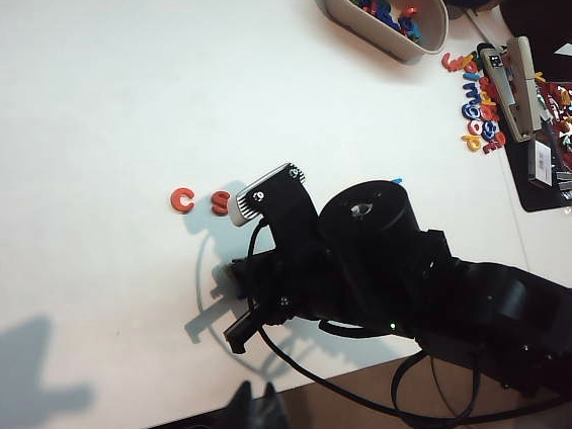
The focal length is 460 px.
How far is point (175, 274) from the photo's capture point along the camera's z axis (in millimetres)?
442

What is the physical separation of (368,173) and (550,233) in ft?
1.146

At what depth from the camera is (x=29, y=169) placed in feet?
1.345

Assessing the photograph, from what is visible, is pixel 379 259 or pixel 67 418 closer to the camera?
pixel 379 259

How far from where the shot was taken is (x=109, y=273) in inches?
16.42

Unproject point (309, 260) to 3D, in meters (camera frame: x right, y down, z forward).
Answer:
(0.019, 0.037, 0.366)

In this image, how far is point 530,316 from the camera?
26.3 cm

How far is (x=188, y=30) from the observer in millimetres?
515

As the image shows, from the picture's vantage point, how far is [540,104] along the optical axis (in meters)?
0.763

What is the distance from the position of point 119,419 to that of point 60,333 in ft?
0.288

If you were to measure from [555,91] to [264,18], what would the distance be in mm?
554

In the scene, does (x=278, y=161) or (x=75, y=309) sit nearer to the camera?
(x=75, y=309)

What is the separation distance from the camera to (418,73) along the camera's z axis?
26.26 inches

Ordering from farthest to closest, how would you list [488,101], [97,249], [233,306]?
[488,101]
[233,306]
[97,249]

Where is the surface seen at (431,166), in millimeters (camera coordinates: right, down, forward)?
(203, -67, 633)

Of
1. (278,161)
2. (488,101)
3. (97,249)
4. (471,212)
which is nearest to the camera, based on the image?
(97,249)

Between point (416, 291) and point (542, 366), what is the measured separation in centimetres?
7.8

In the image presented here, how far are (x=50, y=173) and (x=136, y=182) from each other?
0.072 metres

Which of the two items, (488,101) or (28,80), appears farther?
(488,101)

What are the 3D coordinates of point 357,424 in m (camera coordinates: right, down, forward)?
(0.207, 0.606, 1.322)

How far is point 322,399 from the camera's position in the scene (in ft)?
4.247

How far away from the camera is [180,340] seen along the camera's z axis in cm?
42.9

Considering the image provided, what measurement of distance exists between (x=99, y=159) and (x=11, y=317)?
0.506ft
